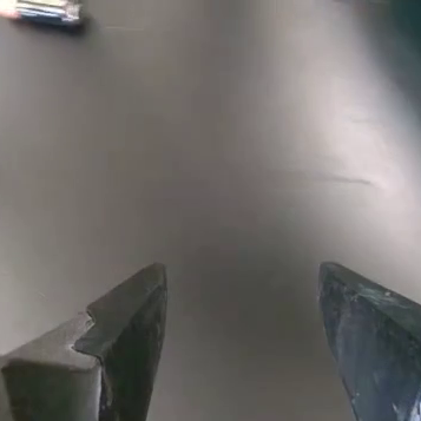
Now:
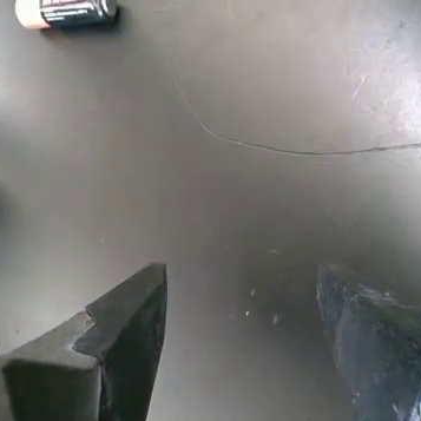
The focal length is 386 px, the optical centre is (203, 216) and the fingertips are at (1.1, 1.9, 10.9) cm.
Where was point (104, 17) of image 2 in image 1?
[72, 22]
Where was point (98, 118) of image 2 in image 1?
[53, 107]
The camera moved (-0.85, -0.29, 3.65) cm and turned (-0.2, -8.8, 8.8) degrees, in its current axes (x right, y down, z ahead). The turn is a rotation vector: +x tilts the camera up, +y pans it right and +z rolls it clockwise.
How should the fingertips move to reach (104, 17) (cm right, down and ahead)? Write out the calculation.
Match in image 1: (72, 22)
Lens distortion: small
Without the rotation = (72, 22) rotated by (0.2, 8.8, -8.8) degrees = (108, 46)
Shift in y = 46 - 17 = 29 px
Pixels from centre = 46 - 216 = -170 px
Depth = (focal length * move down - pixels from centre * move ahead) / shift = (386 * (-0.29) - (-170) * 3.65) / 29 = (-111.94 - (-620.5)) / 29 = 508.56 / 29 = 17.5 cm
Right of the camera = (x - centre x) * depth / focal length = (104 - 203) * 17.5 / 386 = -4.5 cm
Down from the camera = (y - centre y) * depth / focal length = (17 - 216) * 17.5 / 386 = -9.0 cm
From the fingertips = (right, down, depth) - fingertips = (-4.5, -9.0, 17.5) - (1.1, 1.9, 10.9) = (-5.6, -10.9, 6.6) cm
Would the fingertips close on that exact spot? no
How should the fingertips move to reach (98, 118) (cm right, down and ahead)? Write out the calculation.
Match in image 1: (53, 107)
Lens distortion: small
Without the rotation = (53, 107) rotated by (0.2, 8.8, -8.8) degrees = (104, 130)
Shift in y = 130 - 118 = 12 px
Pixels from centre = 130 - 216 = -86 px
Depth = (focal length * move down - pixels from centre * move ahead) / shift = (386 * (-0.29) - (-86) * 3.65) / 12 = (-111.94 - (-313.9)) / 12 = 201.96 / 12 = 16.8 cm
Right of the camera = (x - centre x) * depth / focal length = (98 - 203) * 16.8 / 386 = -4.6 cm
Down from the camera = (y - centre y) * depth / focal length = (118 - 216) * 16.8 / 386 = -4.3 cm
From the fingertips = (right, down, depth) - fingertips = (-4.6, -4.3, 16.8) - (1.1, 1.9, 10.9) = (-5.7, -6.2, 5.9) cm
Would the fingertips close on that exact spot? no
